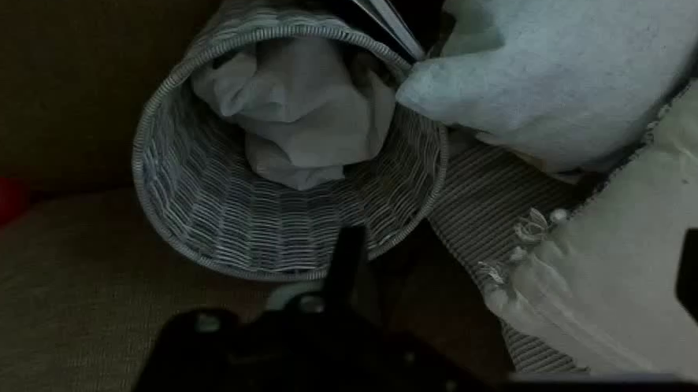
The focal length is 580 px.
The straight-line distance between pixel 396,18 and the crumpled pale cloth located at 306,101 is 15.9 cm.
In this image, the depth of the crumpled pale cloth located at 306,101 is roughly 61.5 cm.
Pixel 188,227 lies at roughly 58.9 cm from the camera.
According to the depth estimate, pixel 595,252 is 46.6 cm from the camera.
